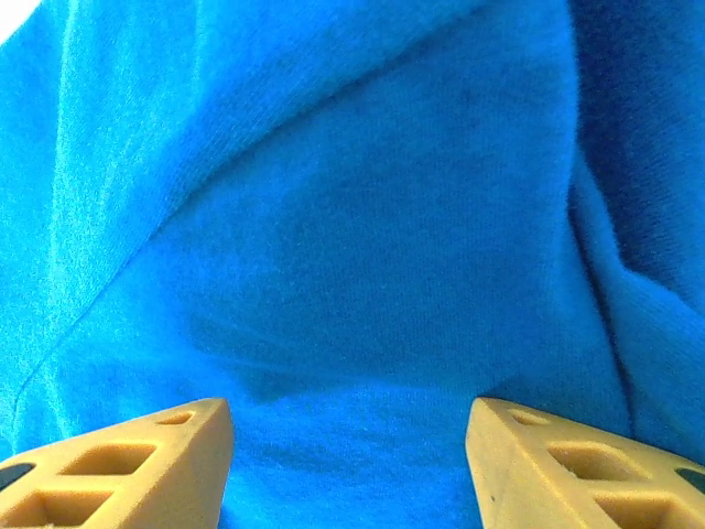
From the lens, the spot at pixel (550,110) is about 7.1 cm away.
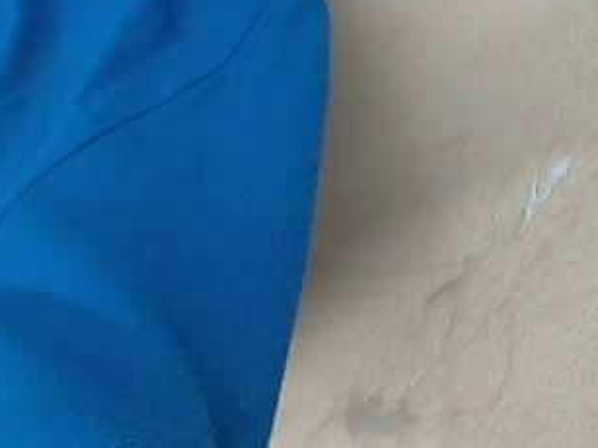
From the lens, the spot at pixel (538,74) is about 25.5 cm away.
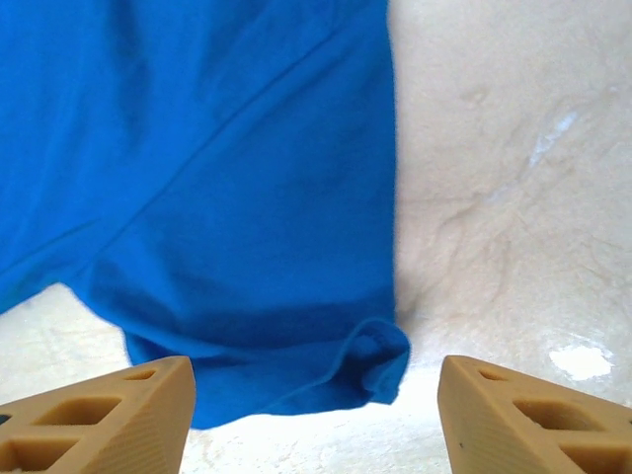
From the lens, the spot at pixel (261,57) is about 17.0 cm away.
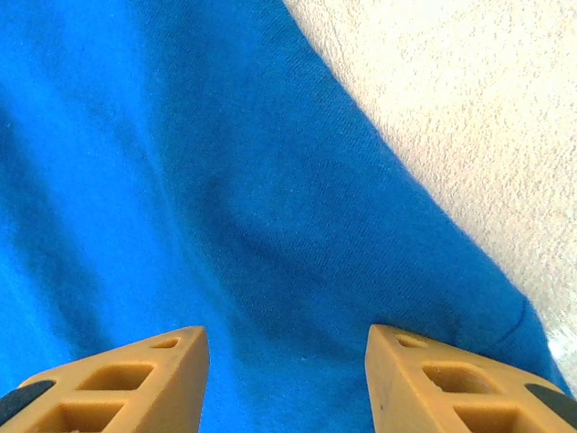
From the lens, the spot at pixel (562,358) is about 8.0 cm away.
